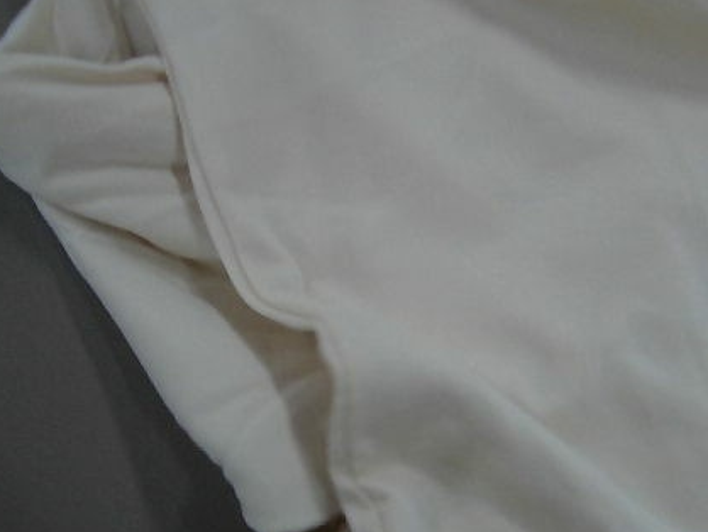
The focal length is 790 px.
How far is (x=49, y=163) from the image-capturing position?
0.598 ft

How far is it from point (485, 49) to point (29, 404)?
0.466ft

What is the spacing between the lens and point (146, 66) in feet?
0.604

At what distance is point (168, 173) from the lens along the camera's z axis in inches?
7.26

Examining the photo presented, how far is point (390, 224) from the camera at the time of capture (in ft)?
0.617

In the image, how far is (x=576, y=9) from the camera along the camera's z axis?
209 millimetres

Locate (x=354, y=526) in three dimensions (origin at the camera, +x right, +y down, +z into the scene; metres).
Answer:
(0.000, 0.052, 0.156)

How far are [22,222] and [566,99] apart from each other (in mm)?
139

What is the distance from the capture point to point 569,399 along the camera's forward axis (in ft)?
0.584

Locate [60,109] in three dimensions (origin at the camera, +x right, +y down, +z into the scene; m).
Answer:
(-0.067, -0.036, 0.180)

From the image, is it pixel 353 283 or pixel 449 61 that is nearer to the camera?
pixel 353 283

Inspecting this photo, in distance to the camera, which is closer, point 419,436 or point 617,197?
point 419,436

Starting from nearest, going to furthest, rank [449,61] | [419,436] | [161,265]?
[419,436] → [161,265] → [449,61]

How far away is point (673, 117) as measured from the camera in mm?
207

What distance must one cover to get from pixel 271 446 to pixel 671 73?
0.142m

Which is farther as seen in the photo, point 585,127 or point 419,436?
point 585,127

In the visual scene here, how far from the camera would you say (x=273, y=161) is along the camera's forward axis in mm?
187

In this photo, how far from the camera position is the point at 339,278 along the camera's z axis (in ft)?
0.591

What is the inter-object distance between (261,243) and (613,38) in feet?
0.359

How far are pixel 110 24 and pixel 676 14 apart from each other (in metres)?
0.146

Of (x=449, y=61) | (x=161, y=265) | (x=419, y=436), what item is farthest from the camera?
(x=449, y=61)

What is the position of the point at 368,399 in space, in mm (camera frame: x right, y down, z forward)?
(3, 27, 162)

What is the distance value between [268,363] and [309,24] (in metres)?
0.087
